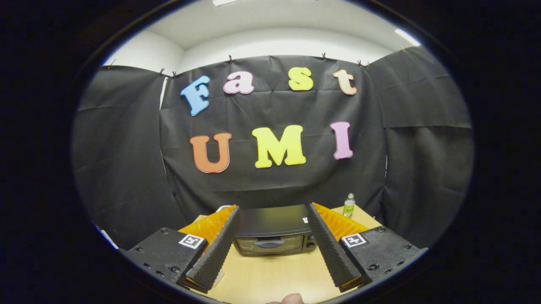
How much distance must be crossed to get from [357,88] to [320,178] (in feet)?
3.09

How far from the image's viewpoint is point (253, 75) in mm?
877

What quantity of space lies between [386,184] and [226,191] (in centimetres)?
130.9

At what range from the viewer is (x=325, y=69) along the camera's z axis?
0.90m

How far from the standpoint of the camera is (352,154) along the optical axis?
89.9 centimetres

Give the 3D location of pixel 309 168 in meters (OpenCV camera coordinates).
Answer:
(0.237, 0.116, 0.905)

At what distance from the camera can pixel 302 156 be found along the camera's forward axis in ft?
3.00

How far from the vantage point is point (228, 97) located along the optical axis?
875 millimetres

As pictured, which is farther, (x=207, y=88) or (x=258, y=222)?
(x=207, y=88)

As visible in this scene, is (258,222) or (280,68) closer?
(258,222)

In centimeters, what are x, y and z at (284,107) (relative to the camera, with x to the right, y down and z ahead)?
(7.2, -36.9, 90.2)

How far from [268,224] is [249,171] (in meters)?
0.48

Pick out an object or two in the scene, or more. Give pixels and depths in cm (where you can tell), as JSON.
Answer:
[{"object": "small square black-and-white marker", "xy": [192, 241]}, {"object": "dark curved handle", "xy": [269, 243], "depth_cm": 38.5}, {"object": "pale wooden tabletop", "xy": [270, 274]}, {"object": "white cap", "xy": [351, 196], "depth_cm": 60.3}]

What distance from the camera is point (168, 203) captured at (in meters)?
0.73

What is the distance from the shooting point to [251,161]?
2.930 ft

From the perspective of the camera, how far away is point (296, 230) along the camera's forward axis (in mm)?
415

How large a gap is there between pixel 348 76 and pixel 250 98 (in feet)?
2.95
